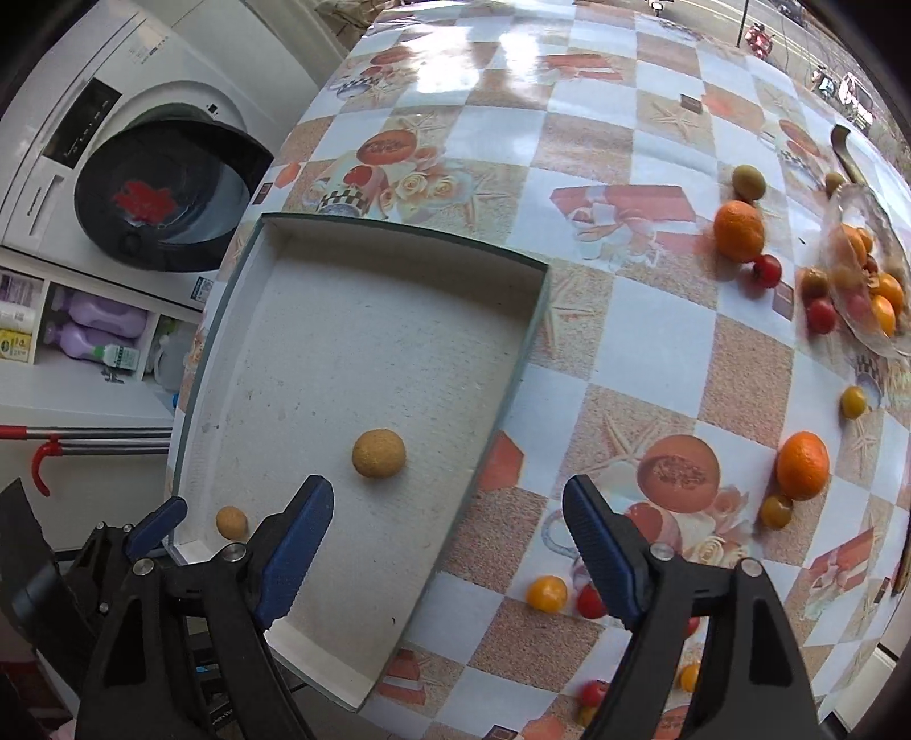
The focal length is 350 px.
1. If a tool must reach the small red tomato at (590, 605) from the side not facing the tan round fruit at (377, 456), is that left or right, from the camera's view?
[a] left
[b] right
b
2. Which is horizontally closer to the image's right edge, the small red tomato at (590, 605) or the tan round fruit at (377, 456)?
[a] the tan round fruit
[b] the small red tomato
b
